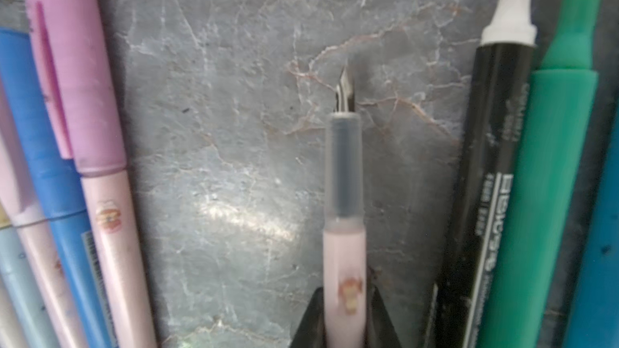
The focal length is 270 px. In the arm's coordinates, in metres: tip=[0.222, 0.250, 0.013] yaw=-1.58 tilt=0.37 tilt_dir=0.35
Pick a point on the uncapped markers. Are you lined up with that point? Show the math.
Uncapped markers: pixel (554, 188)
Going straight down, the gripper lands at: (340, 304)
Error right in the image ≈ 0.059 m
Error up in the image ≈ 0.043 m
Image right, in the arm's axes = (cos(yaw), sin(yaw)) = (cos(-1.58), sin(-1.58)) = (-0.009, -1.000)
Image up, in the arm's axes = (-sin(yaw), cos(yaw)) = (1.000, -0.009)
Move = error right * image right + error up * image up = 0.059 * (-0.009, -1.000) + 0.043 * (1.000, -0.009) = (0.042, -0.059) m
Target = tip + move = (0.222, 0.250) + (0.042, -0.059) = (0.264, 0.191) m
Length of the move = sqrt(0.042^2 + (-0.059)^2) = 0.072 m
Lined up (within 0.02 m)? 0.072 >= 0.02, so no
